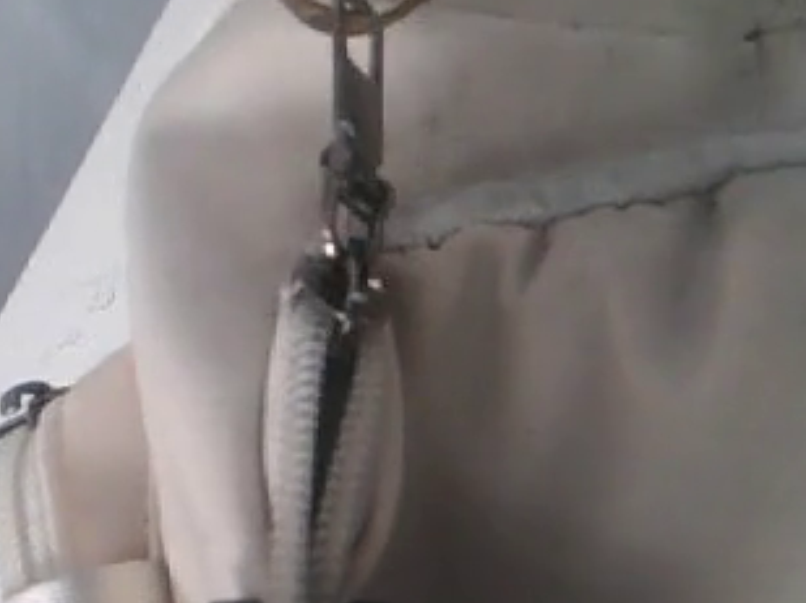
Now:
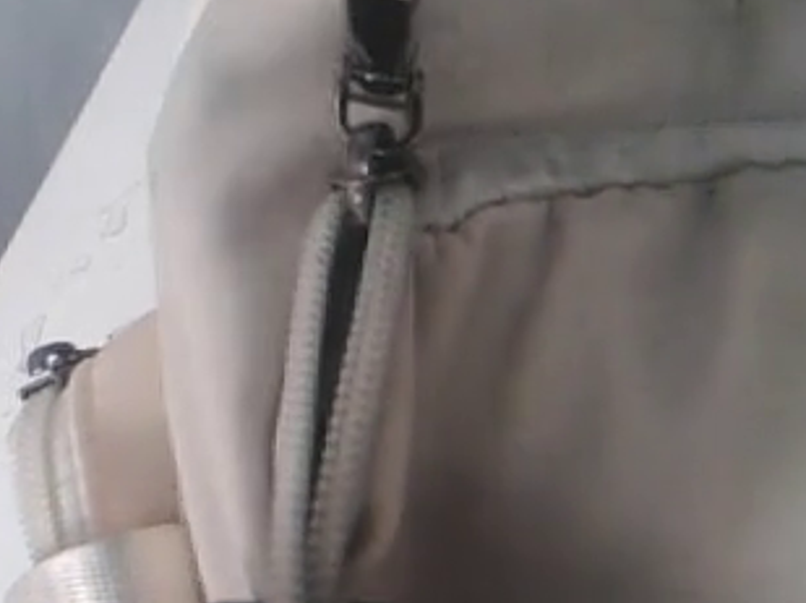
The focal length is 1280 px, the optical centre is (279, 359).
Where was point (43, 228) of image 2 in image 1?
[33, 301]
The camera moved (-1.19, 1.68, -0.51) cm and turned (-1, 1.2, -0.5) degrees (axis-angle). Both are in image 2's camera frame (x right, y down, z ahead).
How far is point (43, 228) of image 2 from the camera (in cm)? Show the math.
Match in image 1: (33, 301)
Lens distortion: small
Corrected for the turn = (33, 301) rotated by (1, -1.2, 0.5) degrees = (5, 276)
Parallax in y = 276 - 228 = 48 px
Pixels from centre = 276 - 359 = -83 px
Depth = (focal length * move down - pixels from centre * move ahead) / parallax = (1280 * 1.68 - (-83) * (-0.51)) / 48 = (2150.4 - 42.33) / 48 = 2108.07 / 48 = 43.9 cm
